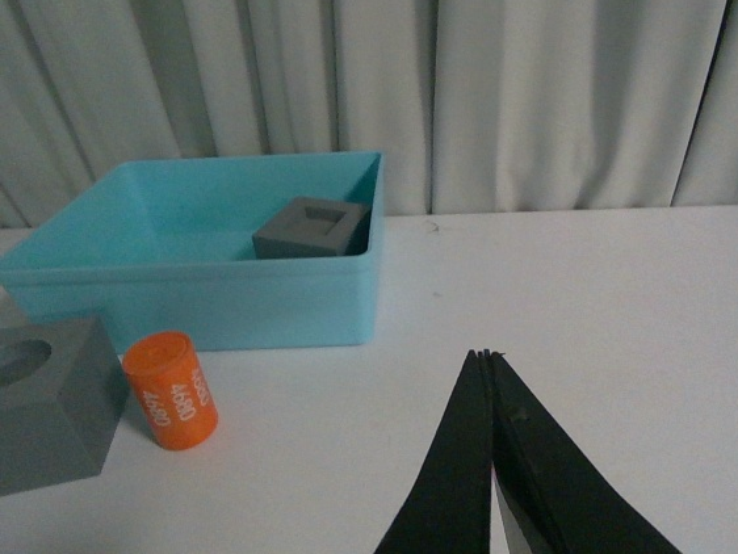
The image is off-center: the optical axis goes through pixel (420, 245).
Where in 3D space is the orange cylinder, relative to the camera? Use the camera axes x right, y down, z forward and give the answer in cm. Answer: (-17.6, 8.3, 35.4)
